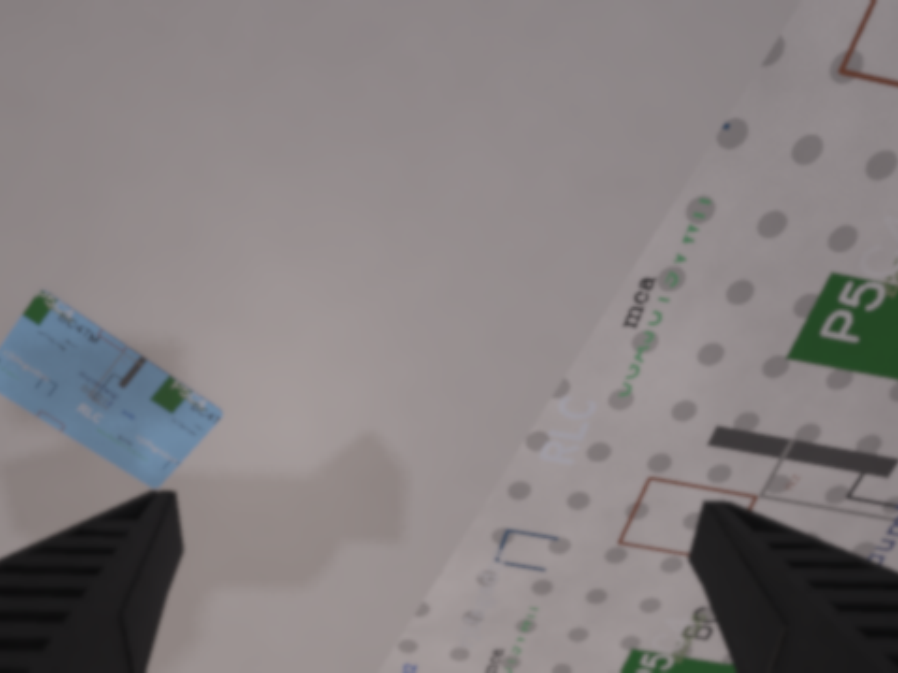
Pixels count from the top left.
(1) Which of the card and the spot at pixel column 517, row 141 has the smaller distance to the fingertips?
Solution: The spot at pixel column 517, row 141.
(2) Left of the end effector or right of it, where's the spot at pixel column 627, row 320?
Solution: Right.
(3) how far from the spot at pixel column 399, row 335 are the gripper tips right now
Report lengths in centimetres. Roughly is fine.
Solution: 16 centimeters.
